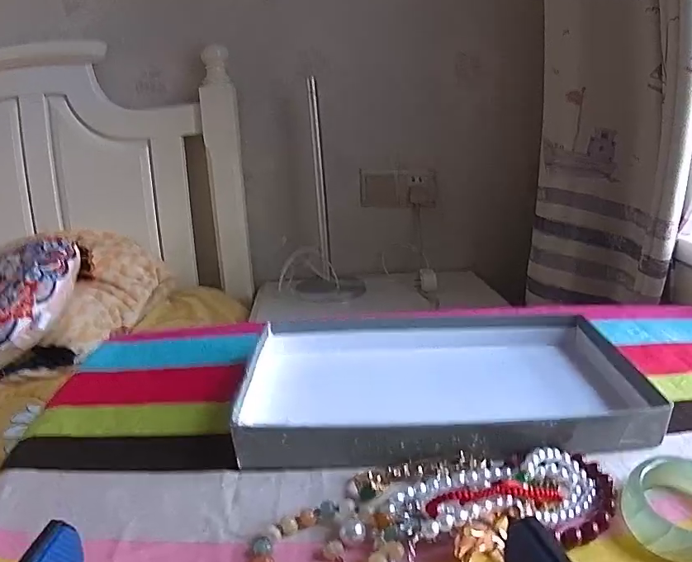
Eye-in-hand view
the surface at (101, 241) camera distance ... 0.981 m
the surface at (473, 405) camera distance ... 0.338 m
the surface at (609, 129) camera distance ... 0.787 m
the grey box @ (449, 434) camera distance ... 0.271 m
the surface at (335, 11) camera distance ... 0.993 m
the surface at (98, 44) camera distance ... 0.940 m
